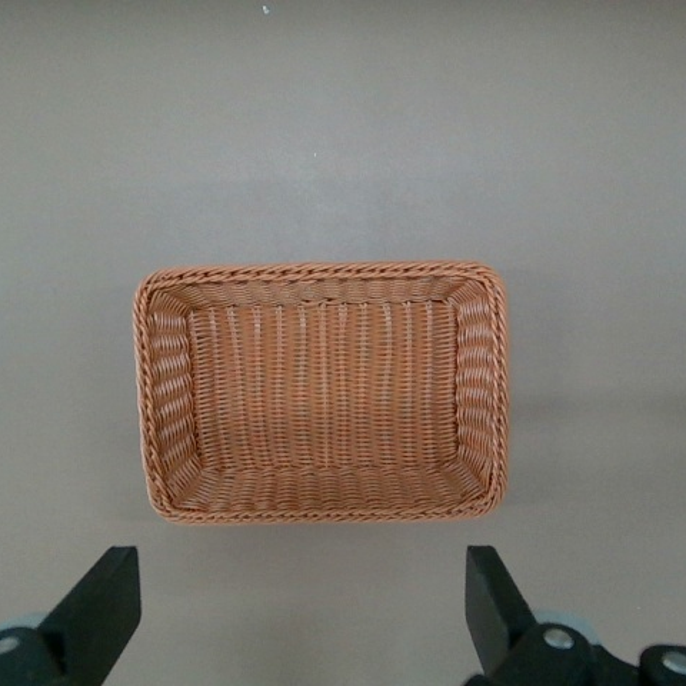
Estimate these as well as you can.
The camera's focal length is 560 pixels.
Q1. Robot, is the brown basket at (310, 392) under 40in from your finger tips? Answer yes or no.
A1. Yes.

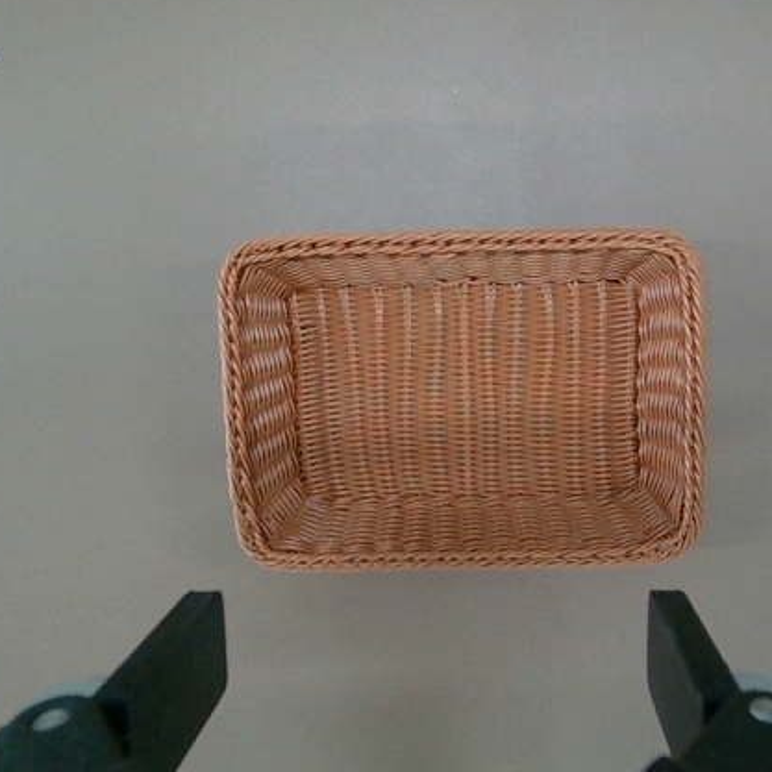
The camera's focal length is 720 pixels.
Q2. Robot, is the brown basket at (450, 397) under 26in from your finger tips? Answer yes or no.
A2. Yes.

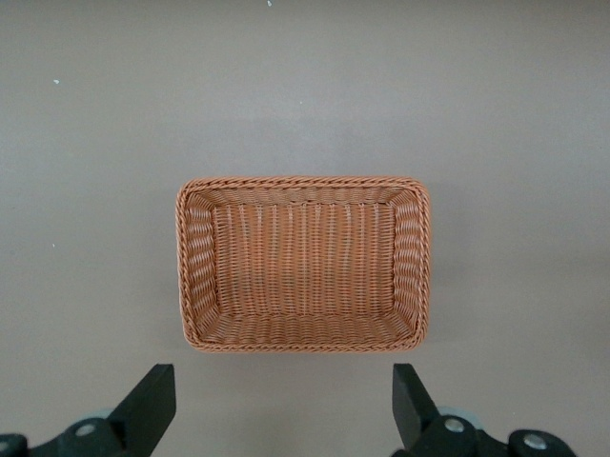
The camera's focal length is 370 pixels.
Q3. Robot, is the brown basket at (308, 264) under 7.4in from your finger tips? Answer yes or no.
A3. No.

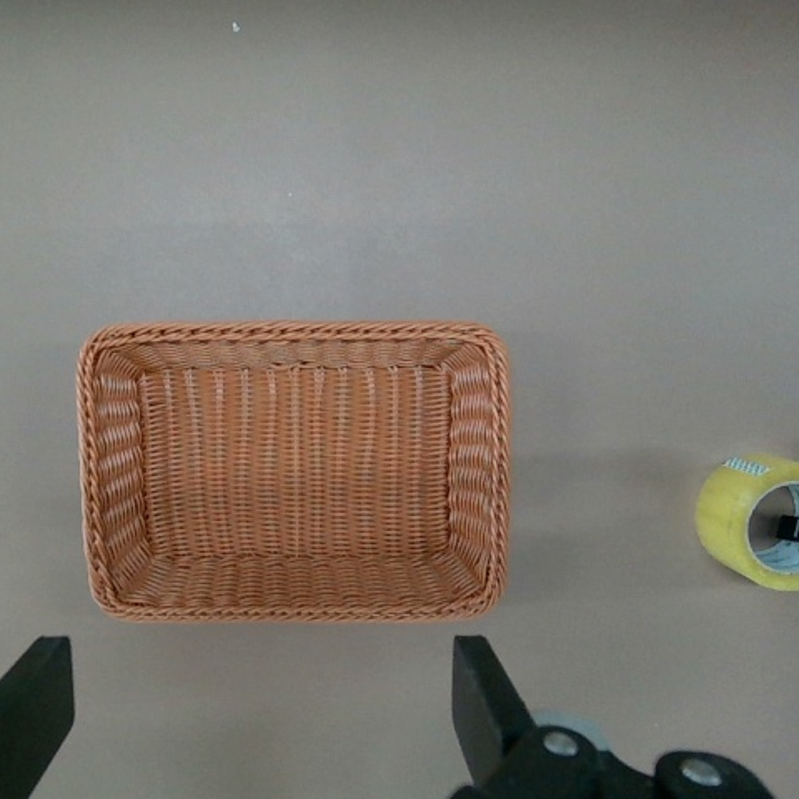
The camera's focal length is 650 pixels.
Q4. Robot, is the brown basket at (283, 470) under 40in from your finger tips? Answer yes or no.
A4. Yes.

